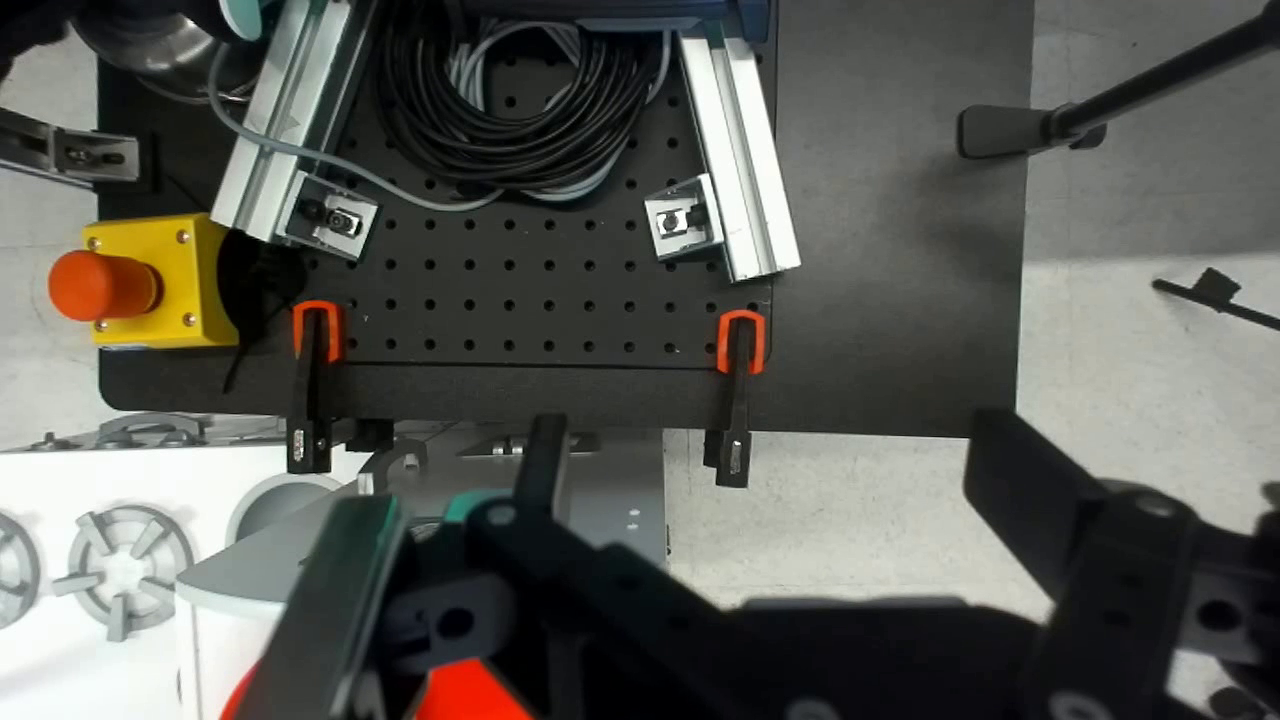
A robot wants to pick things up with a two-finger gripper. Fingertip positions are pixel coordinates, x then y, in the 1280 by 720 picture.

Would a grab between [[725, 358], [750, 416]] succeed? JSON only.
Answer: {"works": false, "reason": "finger_hits_object"}

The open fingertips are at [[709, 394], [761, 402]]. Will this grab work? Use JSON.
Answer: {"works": true}

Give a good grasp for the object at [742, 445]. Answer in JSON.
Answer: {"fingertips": [[708, 394], [761, 395]]}

